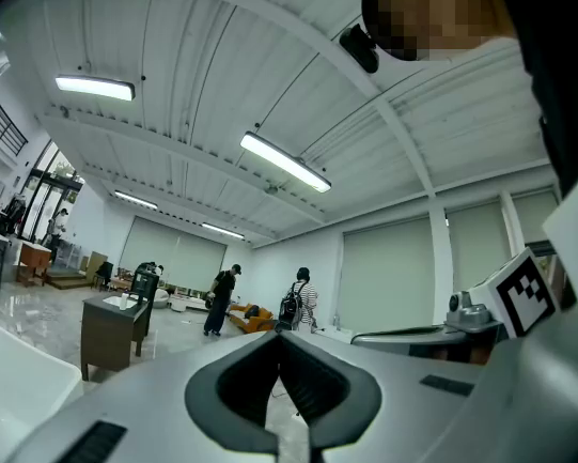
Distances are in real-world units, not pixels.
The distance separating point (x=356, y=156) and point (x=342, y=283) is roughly 2.07 m.
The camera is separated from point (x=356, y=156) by 1.90 m.
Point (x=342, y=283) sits 2.77 m from the camera.
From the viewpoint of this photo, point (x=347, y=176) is 2.25 m away.
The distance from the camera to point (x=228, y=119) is 1.63 m.
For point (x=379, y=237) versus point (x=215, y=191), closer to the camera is point (x=379, y=237).
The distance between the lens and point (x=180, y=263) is 4.38 m.
